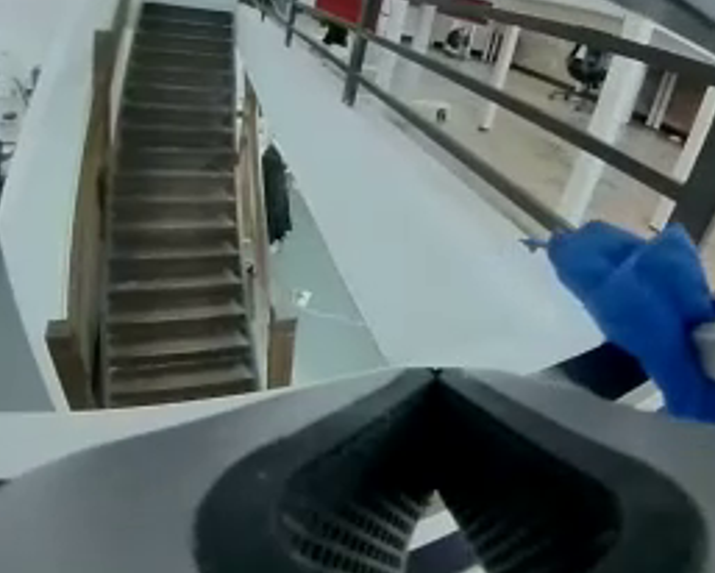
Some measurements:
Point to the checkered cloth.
Checkered cloth not found

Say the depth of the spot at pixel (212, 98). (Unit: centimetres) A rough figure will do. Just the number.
430

